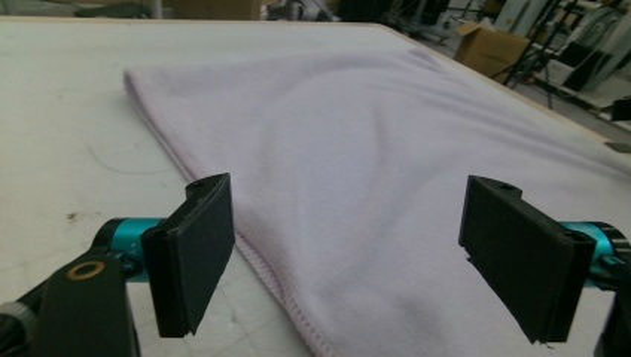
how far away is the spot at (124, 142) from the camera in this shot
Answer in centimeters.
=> Around 19.3 cm.
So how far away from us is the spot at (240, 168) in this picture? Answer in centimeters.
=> Somewhere near 19.8 cm.
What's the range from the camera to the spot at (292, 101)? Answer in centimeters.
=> 27.8 cm or so.
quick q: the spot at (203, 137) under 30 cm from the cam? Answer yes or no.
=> yes
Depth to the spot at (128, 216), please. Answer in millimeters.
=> Approximately 154 mm.
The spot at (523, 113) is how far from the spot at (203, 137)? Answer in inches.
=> It comes to 14.7 in.
